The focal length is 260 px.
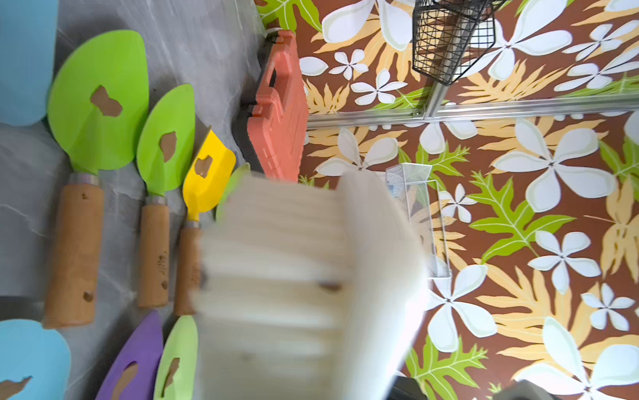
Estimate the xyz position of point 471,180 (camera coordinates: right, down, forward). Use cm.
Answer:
(42.5, -4.9, 76.9)

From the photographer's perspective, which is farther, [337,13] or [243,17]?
[337,13]

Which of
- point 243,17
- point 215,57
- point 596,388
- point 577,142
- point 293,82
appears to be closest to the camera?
point 215,57

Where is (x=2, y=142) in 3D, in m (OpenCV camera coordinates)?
(-0.172, -0.029, 0.132)

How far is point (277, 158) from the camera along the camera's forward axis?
0.419m

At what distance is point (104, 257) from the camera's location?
187mm

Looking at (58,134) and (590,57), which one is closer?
(58,134)

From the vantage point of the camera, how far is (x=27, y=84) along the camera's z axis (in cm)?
13.8

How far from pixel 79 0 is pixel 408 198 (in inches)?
29.49

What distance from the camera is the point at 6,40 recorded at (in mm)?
130

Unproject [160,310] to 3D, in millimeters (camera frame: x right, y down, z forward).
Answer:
(-155, 101, 242)

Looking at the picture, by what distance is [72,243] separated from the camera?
14.4 centimetres

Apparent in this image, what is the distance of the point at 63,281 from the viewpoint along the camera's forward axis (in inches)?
5.34

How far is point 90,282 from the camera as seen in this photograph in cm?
14.6

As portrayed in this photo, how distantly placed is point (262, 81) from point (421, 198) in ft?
1.809

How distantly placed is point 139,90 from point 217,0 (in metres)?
0.213

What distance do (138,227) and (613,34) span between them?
0.879 m

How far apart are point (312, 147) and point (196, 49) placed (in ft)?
1.955

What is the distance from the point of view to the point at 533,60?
0.638 meters

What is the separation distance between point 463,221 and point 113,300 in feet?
2.561

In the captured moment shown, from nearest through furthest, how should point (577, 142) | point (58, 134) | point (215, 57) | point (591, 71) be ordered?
point (58, 134) → point (215, 57) → point (591, 71) → point (577, 142)

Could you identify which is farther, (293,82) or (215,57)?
(293,82)

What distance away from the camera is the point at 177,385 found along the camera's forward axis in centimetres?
25.8
